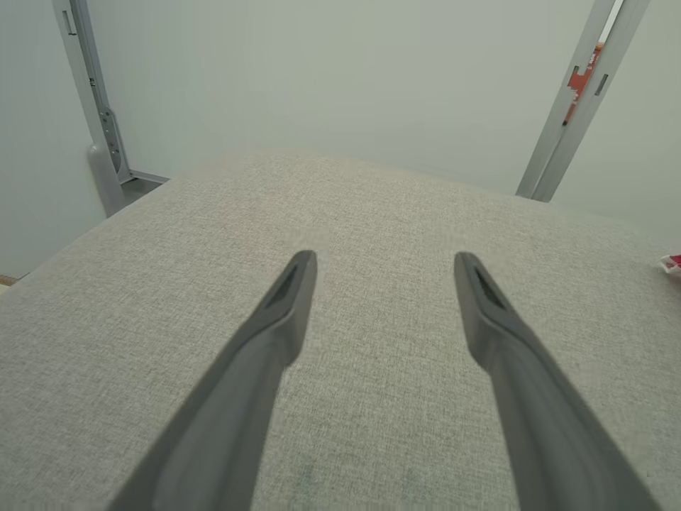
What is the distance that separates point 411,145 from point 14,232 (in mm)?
714

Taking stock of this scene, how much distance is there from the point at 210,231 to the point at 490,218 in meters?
0.270

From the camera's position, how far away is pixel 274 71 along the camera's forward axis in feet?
2.310

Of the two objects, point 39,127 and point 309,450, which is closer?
point 309,450

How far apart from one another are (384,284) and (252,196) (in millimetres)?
174

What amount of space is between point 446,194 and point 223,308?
0.898 feet

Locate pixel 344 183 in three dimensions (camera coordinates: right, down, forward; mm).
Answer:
(5, -81, 386)

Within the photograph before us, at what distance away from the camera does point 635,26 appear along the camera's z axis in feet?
1.597

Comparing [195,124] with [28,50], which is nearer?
[28,50]

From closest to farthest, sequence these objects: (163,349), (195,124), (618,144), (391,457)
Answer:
1. (391,457)
2. (163,349)
3. (618,144)
4. (195,124)

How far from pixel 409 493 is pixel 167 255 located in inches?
9.09

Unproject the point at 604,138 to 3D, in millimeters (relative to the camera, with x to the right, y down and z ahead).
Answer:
(499, -221, 593)

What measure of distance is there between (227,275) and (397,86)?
554mm

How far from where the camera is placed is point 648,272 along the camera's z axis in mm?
295

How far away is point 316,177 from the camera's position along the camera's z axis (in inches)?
15.57

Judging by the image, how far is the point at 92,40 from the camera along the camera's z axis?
77.0cm

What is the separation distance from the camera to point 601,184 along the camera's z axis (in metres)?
0.642

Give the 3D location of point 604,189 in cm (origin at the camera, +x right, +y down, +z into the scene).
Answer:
(53.6, -13.5, 64.5)

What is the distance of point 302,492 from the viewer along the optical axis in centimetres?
16.2

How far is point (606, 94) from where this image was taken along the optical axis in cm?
55.3

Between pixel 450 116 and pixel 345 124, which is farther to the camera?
pixel 345 124

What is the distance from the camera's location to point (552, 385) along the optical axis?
0.202 ft

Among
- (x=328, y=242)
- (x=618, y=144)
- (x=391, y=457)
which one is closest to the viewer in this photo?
(x=391, y=457)
